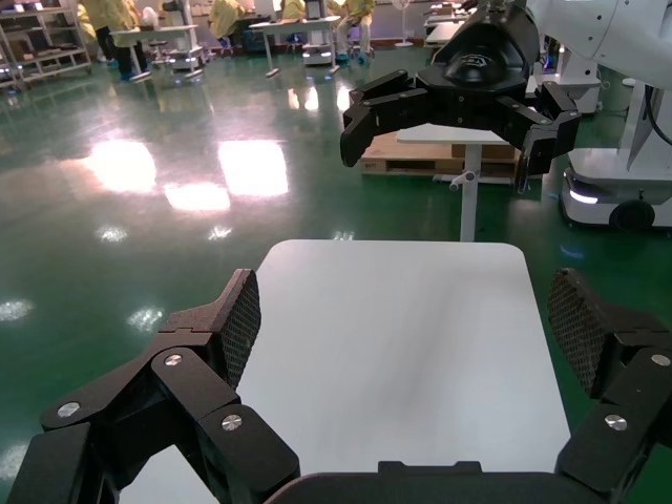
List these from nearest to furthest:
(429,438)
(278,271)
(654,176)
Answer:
(429,438) < (278,271) < (654,176)

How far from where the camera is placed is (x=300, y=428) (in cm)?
64.1

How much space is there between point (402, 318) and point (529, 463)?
1.059 ft

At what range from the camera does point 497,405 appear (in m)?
0.637

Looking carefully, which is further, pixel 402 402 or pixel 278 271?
pixel 278 271

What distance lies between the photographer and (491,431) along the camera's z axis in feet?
1.978

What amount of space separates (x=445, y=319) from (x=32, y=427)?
1.436 m

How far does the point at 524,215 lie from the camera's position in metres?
2.163

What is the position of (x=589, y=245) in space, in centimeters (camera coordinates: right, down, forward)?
(111.3, -3.0, 192.4)

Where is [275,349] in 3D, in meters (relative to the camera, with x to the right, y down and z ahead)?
(-0.100, 0.164, 0.776)

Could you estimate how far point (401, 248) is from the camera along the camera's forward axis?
1001 millimetres

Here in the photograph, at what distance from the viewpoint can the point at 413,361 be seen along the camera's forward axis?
726 millimetres

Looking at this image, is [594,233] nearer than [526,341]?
No

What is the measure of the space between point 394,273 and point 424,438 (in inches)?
15.09

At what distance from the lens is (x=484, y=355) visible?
71.9 cm

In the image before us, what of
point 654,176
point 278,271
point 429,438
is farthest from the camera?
point 654,176

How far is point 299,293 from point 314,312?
6.7 centimetres

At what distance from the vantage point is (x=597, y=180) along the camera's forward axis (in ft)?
6.044

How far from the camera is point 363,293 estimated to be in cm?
88.1

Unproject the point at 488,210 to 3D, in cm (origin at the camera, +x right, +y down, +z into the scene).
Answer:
(75.8, -20.5, 221.5)

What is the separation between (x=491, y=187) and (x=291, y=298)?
6.038 ft
